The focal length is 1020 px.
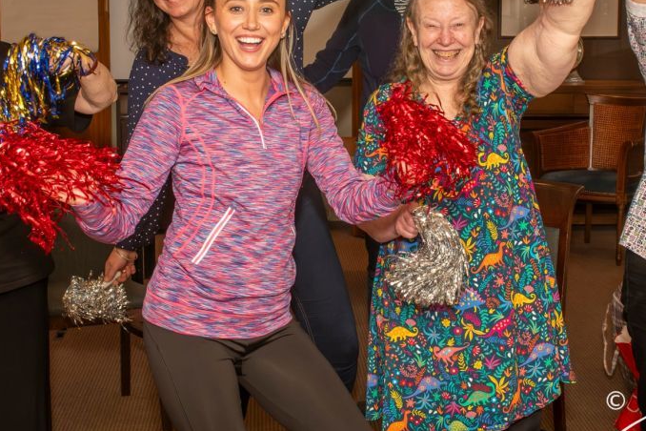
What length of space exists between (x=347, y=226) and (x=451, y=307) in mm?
5545

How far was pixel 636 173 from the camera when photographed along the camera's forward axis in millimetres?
6544

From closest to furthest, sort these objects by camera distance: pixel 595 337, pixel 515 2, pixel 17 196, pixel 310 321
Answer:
1. pixel 17 196
2. pixel 310 321
3. pixel 595 337
4. pixel 515 2

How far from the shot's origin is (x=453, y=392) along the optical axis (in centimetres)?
228

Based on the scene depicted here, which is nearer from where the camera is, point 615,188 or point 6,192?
point 6,192

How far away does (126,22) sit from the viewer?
332 inches

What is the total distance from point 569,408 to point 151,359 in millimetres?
2398

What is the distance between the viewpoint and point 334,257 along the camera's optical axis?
2.75 metres

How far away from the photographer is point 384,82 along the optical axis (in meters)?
2.43

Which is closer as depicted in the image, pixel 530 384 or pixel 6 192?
pixel 6 192

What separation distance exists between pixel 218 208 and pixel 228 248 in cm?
8

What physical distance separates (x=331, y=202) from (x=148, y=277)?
260cm

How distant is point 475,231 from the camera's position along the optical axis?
7.39 ft

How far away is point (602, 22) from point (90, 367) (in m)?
5.78

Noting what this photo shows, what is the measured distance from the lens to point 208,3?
2224mm

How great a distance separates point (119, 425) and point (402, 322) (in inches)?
74.9

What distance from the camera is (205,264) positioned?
2.04 m

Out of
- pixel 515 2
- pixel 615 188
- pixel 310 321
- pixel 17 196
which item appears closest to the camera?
pixel 17 196

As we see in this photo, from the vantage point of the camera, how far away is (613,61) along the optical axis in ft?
28.4

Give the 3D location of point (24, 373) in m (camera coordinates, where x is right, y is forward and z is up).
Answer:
(-0.77, 2.63, -0.40)

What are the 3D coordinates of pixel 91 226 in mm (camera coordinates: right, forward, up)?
(-432, 1902, -20)

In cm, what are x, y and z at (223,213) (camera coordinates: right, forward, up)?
(-20, 206, 1)

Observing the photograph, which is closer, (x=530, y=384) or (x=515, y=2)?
(x=530, y=384)
